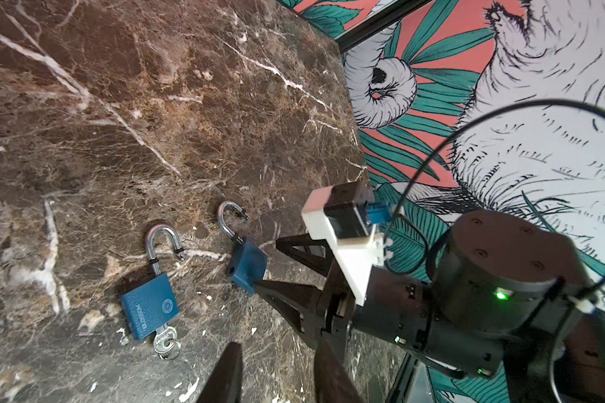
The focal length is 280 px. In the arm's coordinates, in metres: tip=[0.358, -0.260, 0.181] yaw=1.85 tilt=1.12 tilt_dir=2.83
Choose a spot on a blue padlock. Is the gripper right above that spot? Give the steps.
Blue padlock: at (248, 259)
Spot straight below the gripper: (95, 336)
Error right in the picture: about 0.129 m
Error up in the picture: about 0.064 m
Picture right, in the arm's axes = (cos(yaw), sin(yaw)) = (cos(1.85), sin(1.85)) = (-0.276, 0.961)
Picture up, in the arm's axes = (-sin(yaw), cos(yaw)) = (-0.961, -0.276)
Move = error right * picture right + error up * picture up = 0.129 * (-0.276, 0.961) + 0.064 * (-0.961, -0.276) = (-0.097, 0.106) m
Target = tip + move = (0.358, -0.260) + (-0.097, 0.106) = (0.261, -0.154) m
Length of the move = sqrt((-0.097)^2 + 0.106^2) = 0.144 m
Lined up (within 0.02 m)? 0.144 >= 0.02, so no
